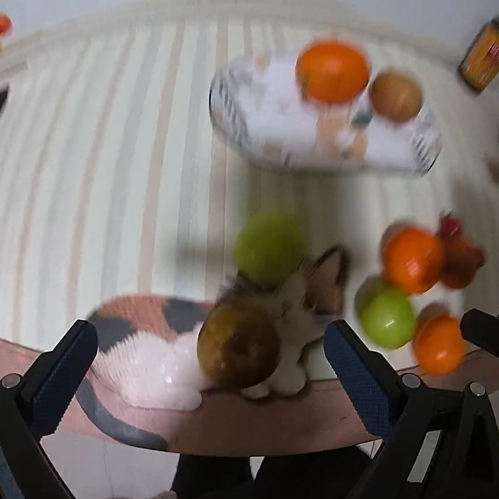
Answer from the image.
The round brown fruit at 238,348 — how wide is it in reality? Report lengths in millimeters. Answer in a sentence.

A gripper closing on the round brown fruit at 238,348 needs an opening of about 60 mm.

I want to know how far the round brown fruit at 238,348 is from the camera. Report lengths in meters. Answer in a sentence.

In this image, the depth of the round brown fruit at 238,348 is roughly 0.180 m.

